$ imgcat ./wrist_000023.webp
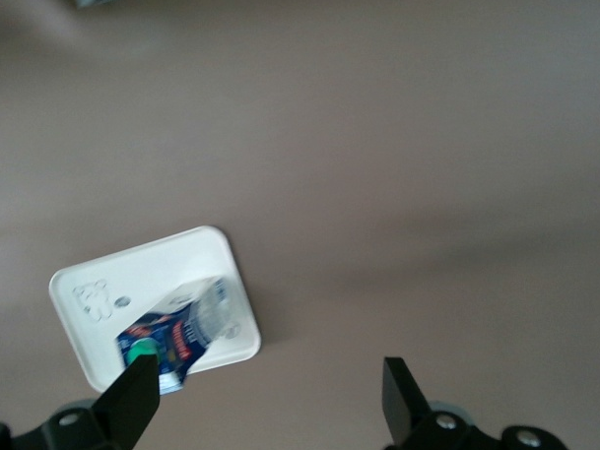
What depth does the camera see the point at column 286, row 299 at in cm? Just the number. 58.4
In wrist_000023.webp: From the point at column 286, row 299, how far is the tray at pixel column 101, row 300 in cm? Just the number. 30.3
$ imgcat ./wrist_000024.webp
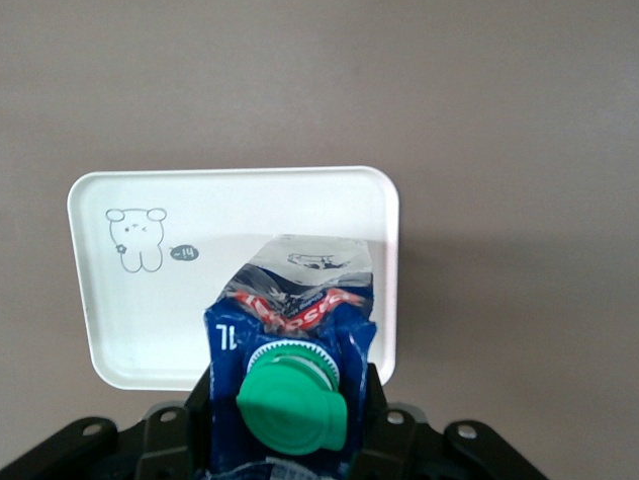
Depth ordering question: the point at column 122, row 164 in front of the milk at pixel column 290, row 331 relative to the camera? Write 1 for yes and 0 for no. 0
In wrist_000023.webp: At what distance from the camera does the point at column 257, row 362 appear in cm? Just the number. 60.8
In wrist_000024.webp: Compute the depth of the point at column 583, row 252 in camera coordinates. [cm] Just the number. 35.6
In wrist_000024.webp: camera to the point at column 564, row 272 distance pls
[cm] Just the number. 36.1
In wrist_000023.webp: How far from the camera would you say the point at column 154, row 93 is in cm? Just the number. 54.8
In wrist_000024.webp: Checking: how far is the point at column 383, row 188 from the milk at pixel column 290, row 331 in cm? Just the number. 25.0
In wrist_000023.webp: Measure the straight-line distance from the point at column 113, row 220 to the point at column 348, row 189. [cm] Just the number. 36.3
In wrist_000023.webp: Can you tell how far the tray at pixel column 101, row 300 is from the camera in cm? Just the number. 61.7
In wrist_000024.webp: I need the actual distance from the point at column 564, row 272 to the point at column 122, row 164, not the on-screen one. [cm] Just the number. 42.7
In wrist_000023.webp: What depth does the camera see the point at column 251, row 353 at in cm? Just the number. 60.1
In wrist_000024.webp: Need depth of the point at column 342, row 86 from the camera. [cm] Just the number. 34.0
